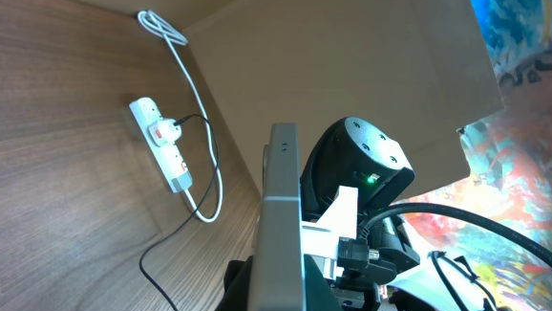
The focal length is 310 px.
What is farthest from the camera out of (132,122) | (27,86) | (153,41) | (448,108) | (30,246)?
(448,108)

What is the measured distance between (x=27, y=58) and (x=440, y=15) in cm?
93.6

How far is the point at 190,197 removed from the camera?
2.242 ft

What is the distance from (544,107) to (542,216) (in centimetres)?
84.7

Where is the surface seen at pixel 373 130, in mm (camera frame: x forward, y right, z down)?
(249, 79, -20)

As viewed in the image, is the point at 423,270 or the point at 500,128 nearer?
the point at 423,270

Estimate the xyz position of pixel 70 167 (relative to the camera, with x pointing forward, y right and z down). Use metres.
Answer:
(0.452, -0.298, 0.018)

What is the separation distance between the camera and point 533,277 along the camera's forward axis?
2336mm

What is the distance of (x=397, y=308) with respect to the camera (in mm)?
443

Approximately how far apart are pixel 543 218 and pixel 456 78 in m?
2.267

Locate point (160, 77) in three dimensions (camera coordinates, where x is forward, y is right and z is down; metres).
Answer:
(0.768, -0.282, -0.192)

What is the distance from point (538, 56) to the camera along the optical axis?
2.142 meters

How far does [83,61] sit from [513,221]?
2970mm

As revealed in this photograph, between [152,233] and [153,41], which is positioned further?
[153,41]

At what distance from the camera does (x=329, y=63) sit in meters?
0.928

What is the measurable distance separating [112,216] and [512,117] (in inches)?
107.45

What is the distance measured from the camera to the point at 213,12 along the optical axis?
0.955 m

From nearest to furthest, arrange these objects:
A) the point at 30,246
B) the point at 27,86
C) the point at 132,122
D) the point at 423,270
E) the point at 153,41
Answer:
the point at 423,270
the point at 30,246
the point at 27,86
the point at 132,122
the point at 153,41

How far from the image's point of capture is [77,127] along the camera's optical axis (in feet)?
1.609

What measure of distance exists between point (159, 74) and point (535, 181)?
278.5 centimetres

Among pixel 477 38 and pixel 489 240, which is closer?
pixel 477 38

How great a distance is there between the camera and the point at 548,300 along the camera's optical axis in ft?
7.716

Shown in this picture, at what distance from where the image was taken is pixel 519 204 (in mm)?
2362
